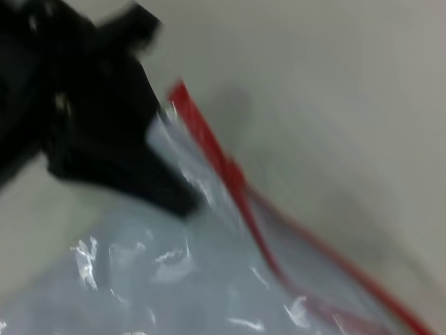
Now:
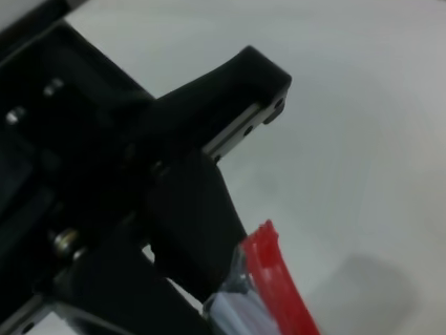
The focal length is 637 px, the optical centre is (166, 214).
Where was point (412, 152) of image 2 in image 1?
[262, 35]
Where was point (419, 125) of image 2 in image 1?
[267, 14]
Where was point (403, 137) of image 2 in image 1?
[256, 23]
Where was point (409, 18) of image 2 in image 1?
out of view
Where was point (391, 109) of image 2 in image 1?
[249, 2]
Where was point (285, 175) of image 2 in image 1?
[169, 57]
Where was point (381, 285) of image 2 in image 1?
[236, 132]
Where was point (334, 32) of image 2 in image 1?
out of view
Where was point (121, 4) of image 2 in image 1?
out of view
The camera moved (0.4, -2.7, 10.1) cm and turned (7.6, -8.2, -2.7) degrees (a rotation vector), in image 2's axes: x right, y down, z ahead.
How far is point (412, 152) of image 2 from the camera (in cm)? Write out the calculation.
Match in image 1: (262, 35)
Lens distortion: small
Corrected for the turn = (262, 35) rotated by (-7.6, 8.2, 2.7) degrees = (360, 126)
Shift in x = 360 − 412 = -52 px
Pixels from centre = 360 − 166 = 194 px
Depth = (focal length × move right − pixels from centre × move ahead) ÷ shift = (637 × 0.4 − 194 × 10.1) ÷ (-52) = (254.8 − 1959.4) ÷ (-52) = -1704.6 ÷ (-52) = 32.8 cm
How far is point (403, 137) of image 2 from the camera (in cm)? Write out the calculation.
Match in image 1: (256, 23)
Lens distortion: small
Corrected for the turn = (256, 23) rotated by (-7.6, 8.2, 2.7) degrees = (354, 114)
Shift in x = 354 − 403 = -49 px
Pixels from centre = 354 − 166 = 188 px
Depth = (focal length × move right − pixels from centre × move ahead) ÷ shift = (637 × 0.4 − 188 × 10.1) ÷ (-49) = (254.8 − 1898.8) ÷ (-49) = -1644 ÷ (-49) = 33.6 cm
